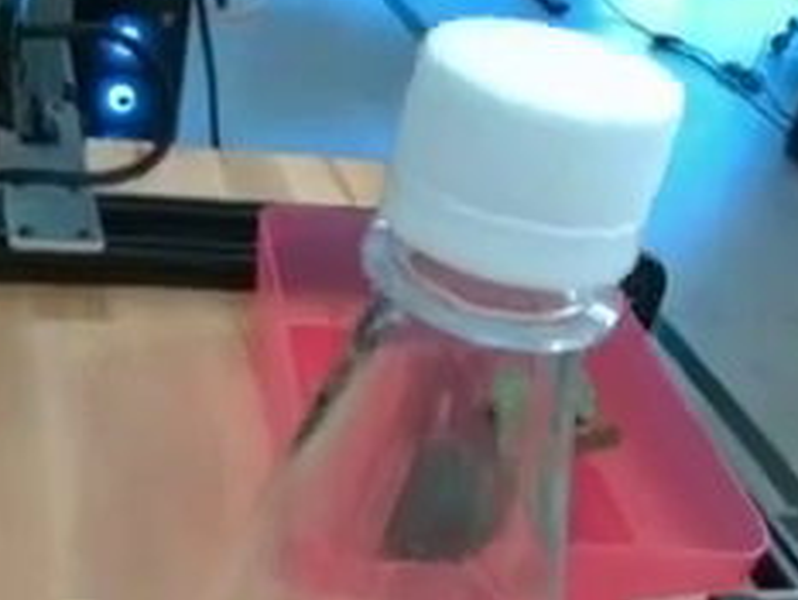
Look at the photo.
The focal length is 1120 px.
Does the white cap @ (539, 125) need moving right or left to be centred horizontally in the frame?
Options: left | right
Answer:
left
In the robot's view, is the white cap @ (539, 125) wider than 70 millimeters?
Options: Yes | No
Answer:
No
